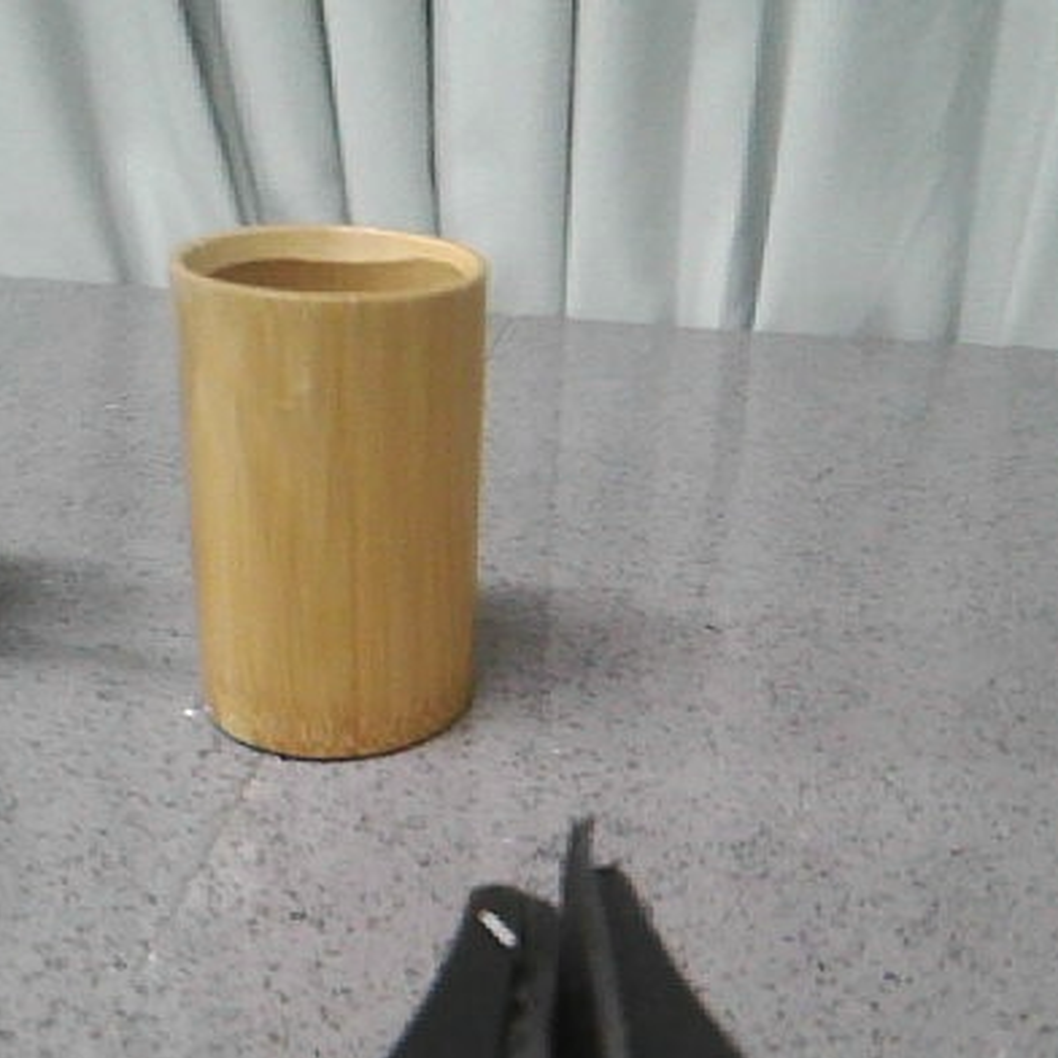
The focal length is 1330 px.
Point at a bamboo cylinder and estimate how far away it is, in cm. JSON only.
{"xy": [330, 338], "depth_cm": 31.3}
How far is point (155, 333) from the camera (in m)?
0.715
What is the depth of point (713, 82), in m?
0.689
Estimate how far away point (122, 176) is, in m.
0.763
